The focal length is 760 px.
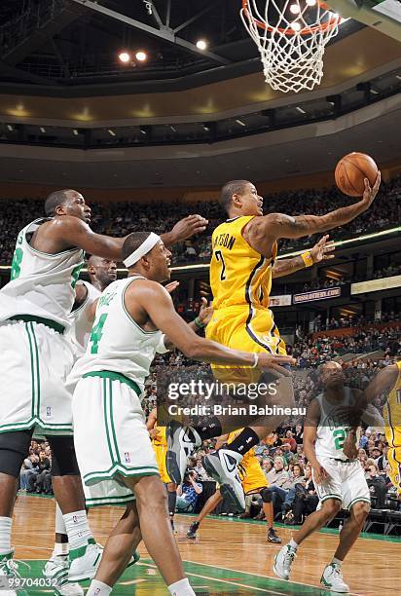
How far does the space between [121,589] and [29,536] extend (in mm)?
3879

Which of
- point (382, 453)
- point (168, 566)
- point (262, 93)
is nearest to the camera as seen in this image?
point (168, 566)

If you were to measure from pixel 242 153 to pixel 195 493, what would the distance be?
16035 mm

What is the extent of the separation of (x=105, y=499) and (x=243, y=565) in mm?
3795

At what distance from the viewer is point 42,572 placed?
569 cm

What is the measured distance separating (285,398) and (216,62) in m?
20.4

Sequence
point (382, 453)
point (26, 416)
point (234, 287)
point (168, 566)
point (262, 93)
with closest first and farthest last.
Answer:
point (168, 566) → point (26, 416) → point (234, 287) → point (382, 453) → point (262, 93)

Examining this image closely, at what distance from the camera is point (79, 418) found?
382cm

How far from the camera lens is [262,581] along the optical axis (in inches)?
240

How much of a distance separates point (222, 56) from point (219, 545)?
1937cm

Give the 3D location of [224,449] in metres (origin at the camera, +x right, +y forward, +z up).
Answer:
(0.17, 5.48, -1.09)

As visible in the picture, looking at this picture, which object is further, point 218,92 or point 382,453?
point 218,92

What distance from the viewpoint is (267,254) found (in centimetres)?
554

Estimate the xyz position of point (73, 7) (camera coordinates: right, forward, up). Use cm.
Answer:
(-372, 2230, 851)

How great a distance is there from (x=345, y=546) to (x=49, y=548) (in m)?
3.05

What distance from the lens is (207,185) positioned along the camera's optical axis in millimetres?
31125

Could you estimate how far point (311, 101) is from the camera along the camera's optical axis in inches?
979

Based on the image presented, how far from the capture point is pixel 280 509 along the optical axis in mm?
12398

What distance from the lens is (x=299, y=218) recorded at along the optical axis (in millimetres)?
5398

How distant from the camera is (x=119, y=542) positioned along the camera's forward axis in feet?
12.3

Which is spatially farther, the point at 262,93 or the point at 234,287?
the point at 262,93

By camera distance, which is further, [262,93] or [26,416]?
[262,93]

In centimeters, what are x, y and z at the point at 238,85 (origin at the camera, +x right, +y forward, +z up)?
(132, 2605, 728)
